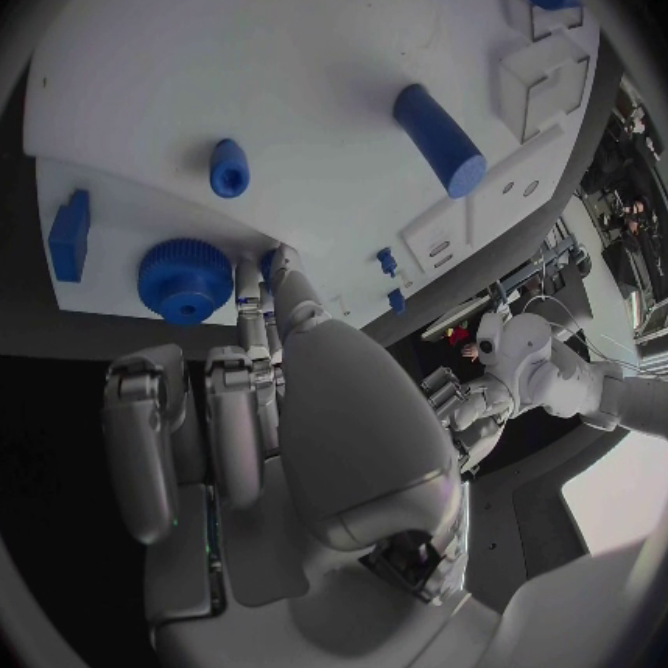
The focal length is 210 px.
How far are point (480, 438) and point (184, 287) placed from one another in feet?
1.16

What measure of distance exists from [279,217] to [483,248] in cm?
32.8

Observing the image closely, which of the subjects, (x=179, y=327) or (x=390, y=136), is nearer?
(x=390, y=136)

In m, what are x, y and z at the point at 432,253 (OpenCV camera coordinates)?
(0.103, -0.067, 0.199)

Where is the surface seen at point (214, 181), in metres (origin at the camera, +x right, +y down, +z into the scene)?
(-0.036, -0.037, 0.050)

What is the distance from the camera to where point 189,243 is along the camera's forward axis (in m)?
0.09

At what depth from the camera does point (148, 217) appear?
68 mm

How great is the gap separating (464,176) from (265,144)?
70mm

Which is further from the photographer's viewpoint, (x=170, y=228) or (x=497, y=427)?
(x=497, y=427)

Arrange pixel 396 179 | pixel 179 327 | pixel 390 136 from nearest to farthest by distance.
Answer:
pixel 390 136 → pixel 396 179 → pixel 179 327

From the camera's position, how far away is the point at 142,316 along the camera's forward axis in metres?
0.12

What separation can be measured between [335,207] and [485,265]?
39.9cm

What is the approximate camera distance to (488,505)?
164.7 cm

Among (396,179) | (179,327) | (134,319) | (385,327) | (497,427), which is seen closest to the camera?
(396,179)

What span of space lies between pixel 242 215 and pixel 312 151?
38 millimetres

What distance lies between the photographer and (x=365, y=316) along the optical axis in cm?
32.5

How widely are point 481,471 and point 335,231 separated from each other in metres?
3.22

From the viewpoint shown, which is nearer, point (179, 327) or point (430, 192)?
point (430, 192)

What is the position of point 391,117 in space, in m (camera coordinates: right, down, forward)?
(0.025, -0.071, 0.067)

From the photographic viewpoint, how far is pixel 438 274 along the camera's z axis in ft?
0.94

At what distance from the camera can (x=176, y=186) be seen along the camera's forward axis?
2.20 inches

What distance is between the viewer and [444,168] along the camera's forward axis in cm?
5.4

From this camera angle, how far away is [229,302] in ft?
0.51
